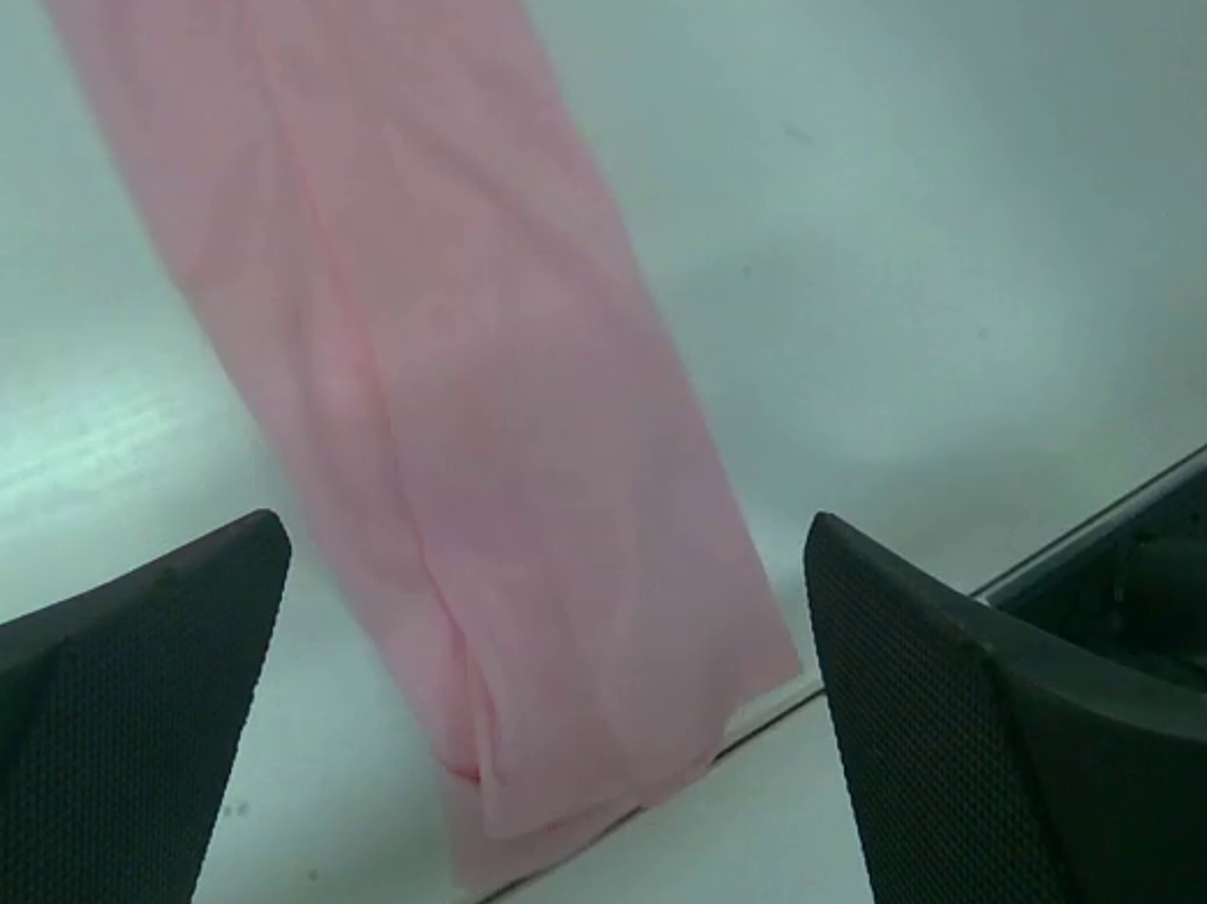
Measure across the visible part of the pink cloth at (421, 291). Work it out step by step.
Actual size ≈ 17.1 cm
Opposite edges: (234, 379), (614, 203)
Size in the image = √((614 - 234)² + (379 - 203)²) = 419 px
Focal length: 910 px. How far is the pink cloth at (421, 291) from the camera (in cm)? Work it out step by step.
Distance from the camera = focal length · actual size / size in the image = 910 · 17.1 / 419 = 37.1 cm
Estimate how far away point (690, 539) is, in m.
0.400
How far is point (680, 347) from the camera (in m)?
0.402
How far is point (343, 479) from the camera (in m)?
0.350
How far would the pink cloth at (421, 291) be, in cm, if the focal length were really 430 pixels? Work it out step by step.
Distance from the camera = focal length · actual size / size in the image = 430 · 17.1 / 419 = 17.5 cm
